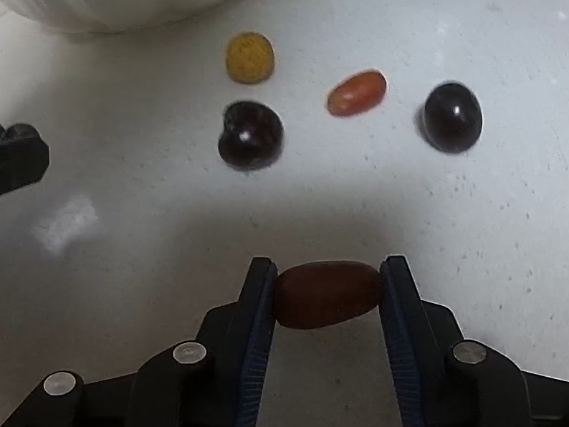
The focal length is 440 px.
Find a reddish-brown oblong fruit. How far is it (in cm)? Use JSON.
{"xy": [314, 296], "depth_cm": 11.0}
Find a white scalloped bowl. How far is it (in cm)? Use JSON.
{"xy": [120, 1], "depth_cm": 22.7}
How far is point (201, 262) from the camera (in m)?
0.156
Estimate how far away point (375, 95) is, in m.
0.200
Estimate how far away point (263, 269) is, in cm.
11.1
